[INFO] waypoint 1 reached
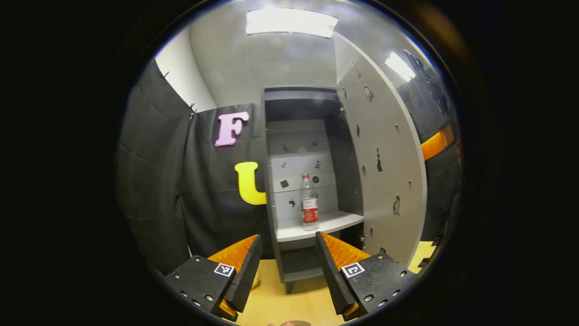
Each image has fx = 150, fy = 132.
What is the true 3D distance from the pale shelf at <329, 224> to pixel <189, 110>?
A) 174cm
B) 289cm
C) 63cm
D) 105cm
A)
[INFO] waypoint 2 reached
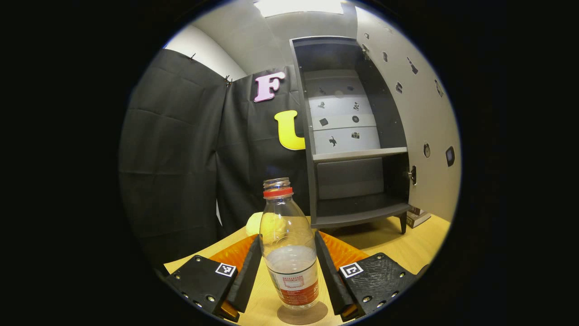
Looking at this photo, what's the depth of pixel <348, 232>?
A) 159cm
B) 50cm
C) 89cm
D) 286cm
B)
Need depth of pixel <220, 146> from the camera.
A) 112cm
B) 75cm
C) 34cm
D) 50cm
A)
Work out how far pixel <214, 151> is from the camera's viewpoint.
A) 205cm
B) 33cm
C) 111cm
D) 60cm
C)
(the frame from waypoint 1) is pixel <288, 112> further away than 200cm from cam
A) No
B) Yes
A)
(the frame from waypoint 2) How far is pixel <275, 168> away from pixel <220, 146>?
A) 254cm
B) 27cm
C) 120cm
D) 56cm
D)
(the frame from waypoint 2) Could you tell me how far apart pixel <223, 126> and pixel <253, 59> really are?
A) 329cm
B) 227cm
B)
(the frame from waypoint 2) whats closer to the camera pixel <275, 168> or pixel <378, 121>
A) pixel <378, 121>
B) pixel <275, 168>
A)
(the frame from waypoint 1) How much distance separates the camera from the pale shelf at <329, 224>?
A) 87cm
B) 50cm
B)
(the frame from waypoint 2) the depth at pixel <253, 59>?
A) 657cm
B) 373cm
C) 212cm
C)
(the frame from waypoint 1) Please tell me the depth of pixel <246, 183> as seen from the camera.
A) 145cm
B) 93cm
B)
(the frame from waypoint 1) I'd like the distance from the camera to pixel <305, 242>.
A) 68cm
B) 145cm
A)
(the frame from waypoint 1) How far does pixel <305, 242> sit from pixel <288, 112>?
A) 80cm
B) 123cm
A)
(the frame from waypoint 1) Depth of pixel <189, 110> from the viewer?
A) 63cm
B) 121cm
B)
